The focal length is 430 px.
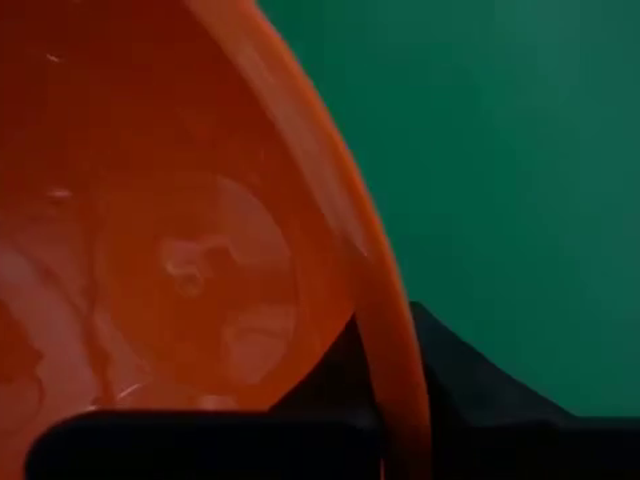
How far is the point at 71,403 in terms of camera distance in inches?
5.67

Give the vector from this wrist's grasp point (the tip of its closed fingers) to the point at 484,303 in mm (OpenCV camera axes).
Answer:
(70, 15, 118)

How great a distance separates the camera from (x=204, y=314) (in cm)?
14.7

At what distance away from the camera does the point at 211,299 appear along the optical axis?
146 mm

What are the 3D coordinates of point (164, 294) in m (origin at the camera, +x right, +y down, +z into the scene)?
(-0.052, 0.018, 0.149)

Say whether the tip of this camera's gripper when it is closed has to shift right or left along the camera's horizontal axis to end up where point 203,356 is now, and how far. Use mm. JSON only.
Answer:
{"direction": "left", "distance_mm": 56}

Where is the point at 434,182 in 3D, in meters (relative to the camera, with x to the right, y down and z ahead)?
(0.068, -0.034, 0.253)

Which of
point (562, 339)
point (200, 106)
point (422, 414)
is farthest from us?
point (562, 339)

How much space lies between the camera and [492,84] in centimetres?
28.0

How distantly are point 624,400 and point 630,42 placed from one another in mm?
252

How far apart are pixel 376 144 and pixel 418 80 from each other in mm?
58

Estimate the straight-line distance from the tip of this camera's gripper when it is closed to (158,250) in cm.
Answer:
8.5

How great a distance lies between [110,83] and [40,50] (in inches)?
0.79

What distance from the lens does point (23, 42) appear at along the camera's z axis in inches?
5.20

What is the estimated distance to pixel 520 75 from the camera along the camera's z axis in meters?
0.284

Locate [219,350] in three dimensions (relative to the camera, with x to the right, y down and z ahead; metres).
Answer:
(-0.033, 0.036, 0.144)

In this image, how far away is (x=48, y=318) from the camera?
146mm

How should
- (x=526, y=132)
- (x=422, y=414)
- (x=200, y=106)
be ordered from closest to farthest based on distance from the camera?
(x=422, y=414) < (x=200, y=106) < (x=526, y=132)

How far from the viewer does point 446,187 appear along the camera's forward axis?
0.826 feet

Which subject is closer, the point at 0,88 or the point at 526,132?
the point at 0,88

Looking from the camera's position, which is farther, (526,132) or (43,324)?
(526,132)

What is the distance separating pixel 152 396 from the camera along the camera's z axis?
0.145 meters

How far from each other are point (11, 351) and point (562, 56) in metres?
0.346

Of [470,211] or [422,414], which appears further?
[470,211]

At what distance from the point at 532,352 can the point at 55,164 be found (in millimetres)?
224

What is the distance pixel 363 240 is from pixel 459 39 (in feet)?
0.921

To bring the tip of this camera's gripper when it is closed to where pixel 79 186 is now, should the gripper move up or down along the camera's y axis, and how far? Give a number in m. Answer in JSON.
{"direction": "up", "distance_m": 0.037}
